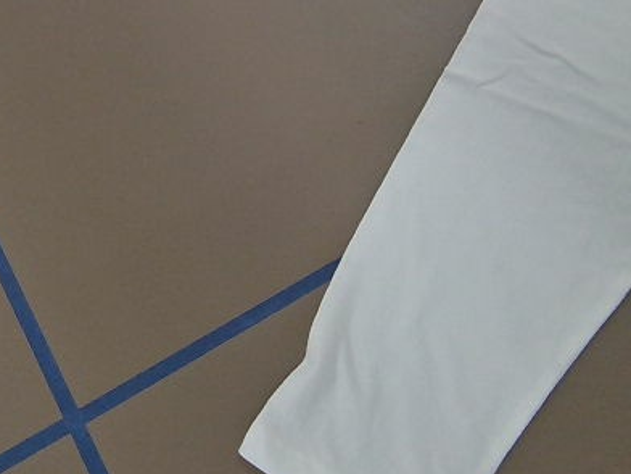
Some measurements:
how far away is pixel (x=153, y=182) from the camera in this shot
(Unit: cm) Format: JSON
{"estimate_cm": 49.5}
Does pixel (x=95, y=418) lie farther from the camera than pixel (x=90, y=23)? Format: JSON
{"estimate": false}
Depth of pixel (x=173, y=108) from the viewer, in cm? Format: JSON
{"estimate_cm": 51.4}
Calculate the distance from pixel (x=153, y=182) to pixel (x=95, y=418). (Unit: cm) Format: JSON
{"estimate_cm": 15.4}
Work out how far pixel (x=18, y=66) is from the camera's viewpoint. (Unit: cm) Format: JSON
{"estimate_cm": 51.6}
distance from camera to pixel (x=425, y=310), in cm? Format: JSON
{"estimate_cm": 48.0}
